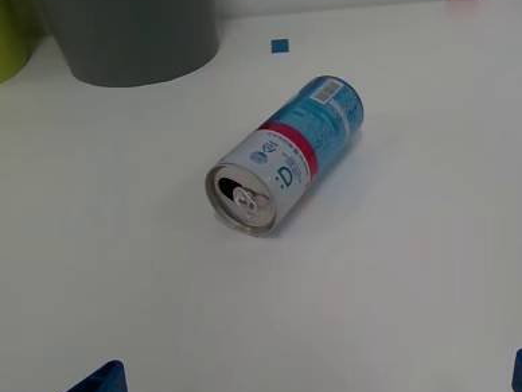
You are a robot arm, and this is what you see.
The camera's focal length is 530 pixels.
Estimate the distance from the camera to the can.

approximately 328 mm

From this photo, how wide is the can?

approximately 53 mm

